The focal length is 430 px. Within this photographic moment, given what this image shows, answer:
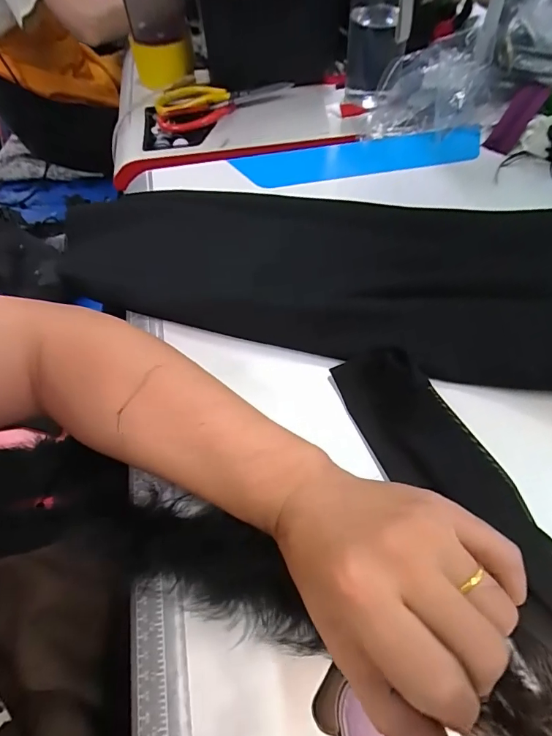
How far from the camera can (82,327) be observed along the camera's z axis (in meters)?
0.30

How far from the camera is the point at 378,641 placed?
16.6cm

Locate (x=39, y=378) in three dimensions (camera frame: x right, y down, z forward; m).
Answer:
(-0.154, 0.007, 0.280)

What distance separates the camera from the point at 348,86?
588mm

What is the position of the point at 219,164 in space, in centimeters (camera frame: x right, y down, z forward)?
(-6.9, -24.9, 52.8)

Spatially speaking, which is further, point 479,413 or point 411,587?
point 479,413

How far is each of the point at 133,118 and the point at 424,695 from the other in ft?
2.30

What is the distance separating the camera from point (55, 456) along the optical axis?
2.062 ft

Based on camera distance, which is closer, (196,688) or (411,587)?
(411,587)

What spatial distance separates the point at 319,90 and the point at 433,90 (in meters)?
0.18

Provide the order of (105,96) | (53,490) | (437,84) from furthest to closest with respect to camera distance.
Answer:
(105,96) → (53,490) → (437,84)

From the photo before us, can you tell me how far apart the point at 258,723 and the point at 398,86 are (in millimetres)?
629

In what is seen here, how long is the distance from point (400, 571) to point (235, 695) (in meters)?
0.14

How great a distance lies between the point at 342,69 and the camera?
621 millimetres

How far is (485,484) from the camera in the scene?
0.32 meters

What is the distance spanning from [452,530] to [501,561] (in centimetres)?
2.5

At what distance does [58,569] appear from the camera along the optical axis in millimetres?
389

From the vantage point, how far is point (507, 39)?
19.57 inches

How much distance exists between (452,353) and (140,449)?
267mm

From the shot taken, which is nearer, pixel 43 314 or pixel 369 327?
pixel 43 314

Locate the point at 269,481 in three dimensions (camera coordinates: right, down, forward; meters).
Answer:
(-0.004, 0.065, 0.245)

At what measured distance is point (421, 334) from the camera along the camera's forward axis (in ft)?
1.14

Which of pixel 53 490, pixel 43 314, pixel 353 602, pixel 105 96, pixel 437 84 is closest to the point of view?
pixel 353 602
